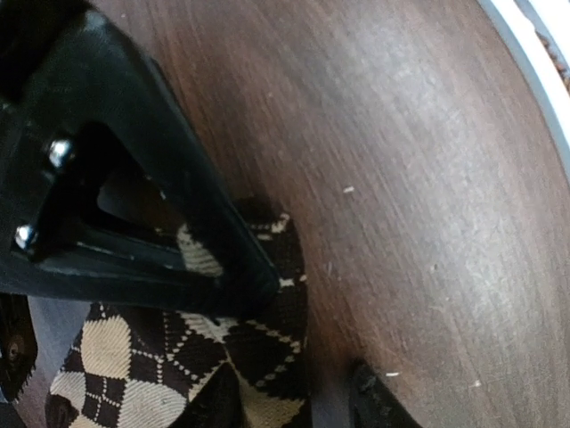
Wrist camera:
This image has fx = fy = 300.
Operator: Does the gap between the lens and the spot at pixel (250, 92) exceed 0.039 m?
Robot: yes
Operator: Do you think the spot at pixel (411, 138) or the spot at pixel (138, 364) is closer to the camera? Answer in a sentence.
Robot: The nearer to the camera, of the spot at pixel (411, 138) and the spot at pixel (138, 364), is the spot at pixel (411, 138).
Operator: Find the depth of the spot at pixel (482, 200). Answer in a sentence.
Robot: Looking through the camera, the spot at pixel (482, 200) is about 0.080 m away.
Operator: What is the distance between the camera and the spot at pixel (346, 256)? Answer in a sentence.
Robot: The z-distance from the camera to the spot at pixel (346, 256) is 0.092 m.
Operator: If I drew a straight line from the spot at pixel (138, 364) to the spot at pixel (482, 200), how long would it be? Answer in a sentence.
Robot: From the spot at pixel (138, 364) to the spot at pixel (482, 200) it is 0.142 m.
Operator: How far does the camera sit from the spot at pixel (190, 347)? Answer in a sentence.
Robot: From the lens, the spot at pixel (190, 347) is about 0.098 m away.
